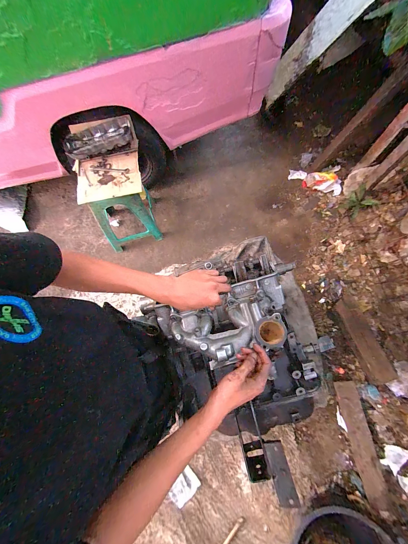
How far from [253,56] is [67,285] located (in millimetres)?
1110

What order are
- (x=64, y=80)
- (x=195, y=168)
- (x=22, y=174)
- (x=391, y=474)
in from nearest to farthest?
(x=64, y=80) < (x=391, y=474) < (x=22, y=174) < (x=195, y=168)

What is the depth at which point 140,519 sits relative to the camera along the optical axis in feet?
1.038

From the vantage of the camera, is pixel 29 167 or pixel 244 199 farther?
pixel 244 199

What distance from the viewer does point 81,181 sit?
3.411 feet

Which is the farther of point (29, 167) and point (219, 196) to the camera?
point (219, 196)

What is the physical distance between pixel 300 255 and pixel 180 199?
873 mm

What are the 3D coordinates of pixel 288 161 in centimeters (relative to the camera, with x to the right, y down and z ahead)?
(61.0, -79.4, 158.3)

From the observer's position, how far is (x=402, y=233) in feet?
3.595

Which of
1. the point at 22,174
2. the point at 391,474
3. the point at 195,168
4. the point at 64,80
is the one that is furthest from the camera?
the point at 195,168

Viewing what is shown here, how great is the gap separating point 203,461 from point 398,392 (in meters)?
1.022

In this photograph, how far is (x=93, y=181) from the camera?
103.7 centimetres

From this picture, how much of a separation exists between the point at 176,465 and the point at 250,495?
1.117 m

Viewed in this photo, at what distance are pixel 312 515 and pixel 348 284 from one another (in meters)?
1.101

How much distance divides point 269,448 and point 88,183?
1192 millimetres

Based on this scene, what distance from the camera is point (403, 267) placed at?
1111 millimetres

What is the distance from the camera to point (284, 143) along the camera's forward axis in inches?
63.62

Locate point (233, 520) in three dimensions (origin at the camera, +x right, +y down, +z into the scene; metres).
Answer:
(0.144, 1.201, 1.064)

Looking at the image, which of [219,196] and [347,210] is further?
[219,196]

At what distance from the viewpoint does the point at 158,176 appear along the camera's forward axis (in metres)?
1.462

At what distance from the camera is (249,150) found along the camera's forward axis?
162.5cm

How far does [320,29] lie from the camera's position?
49.19 inches

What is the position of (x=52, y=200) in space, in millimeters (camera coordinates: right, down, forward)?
(-1049, -494, 1521)
